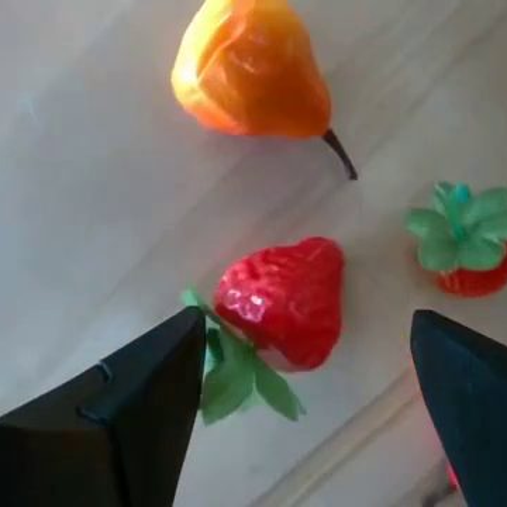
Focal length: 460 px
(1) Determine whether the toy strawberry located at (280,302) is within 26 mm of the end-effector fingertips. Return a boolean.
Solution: True
